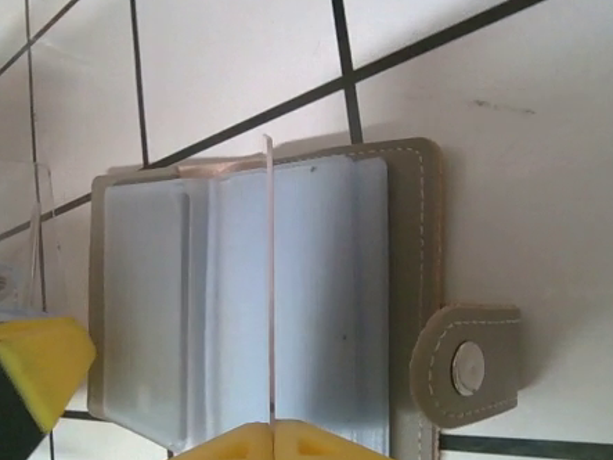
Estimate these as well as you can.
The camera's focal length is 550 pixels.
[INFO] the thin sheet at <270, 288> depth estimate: 6.1 in
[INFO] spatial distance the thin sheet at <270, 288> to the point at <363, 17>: 3.2 in
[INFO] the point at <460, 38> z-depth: 5.5 in
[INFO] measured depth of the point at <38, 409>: 6.9 in
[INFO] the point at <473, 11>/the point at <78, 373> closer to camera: the point at <473, 11>
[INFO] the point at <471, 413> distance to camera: 4.3 in
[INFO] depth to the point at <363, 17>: 6.2 in
